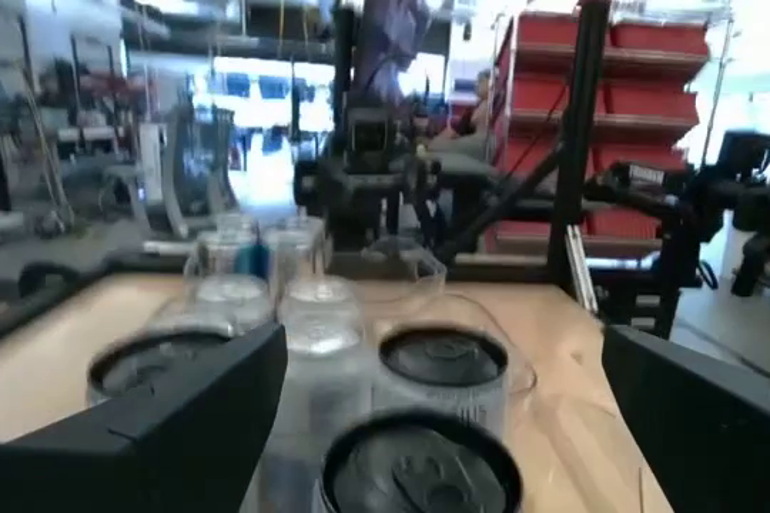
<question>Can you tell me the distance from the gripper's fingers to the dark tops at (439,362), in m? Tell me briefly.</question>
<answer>Measured at the fingertips, my distance to the dark tops at (439,362) is 0.081 m.</answer>
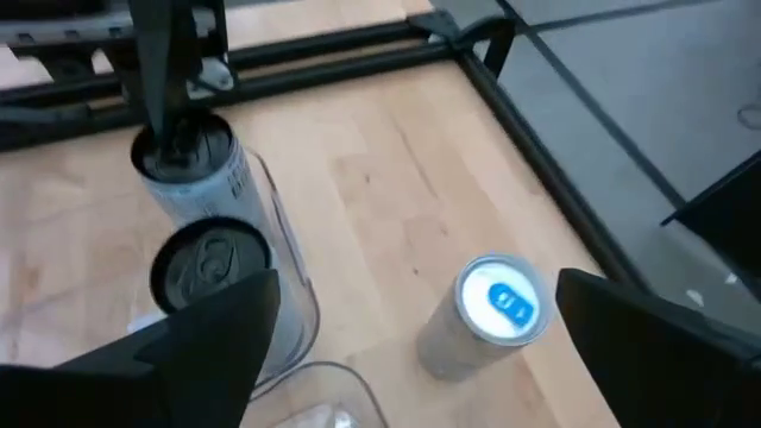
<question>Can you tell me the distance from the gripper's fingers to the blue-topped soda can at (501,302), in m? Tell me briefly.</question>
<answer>Measured at the fingertips, my distance to the blue-topped soda can at (501,302) is 0.108 m.</answer>
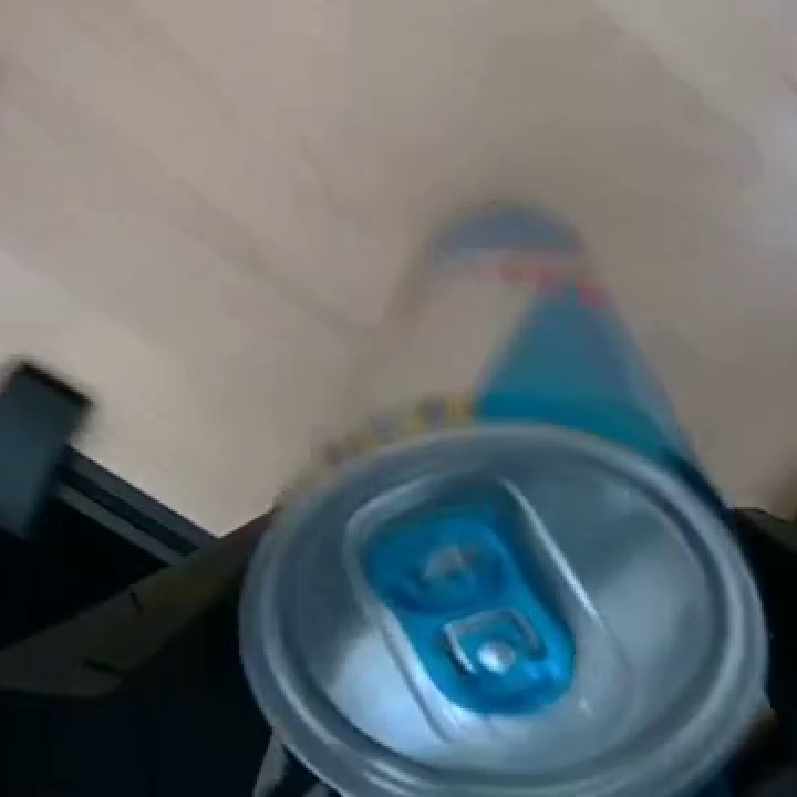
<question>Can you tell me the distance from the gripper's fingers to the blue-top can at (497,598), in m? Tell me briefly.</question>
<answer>Measured at the fingertips, my distance to the blue-top can at (497,598) is 0.022 m.</answer>
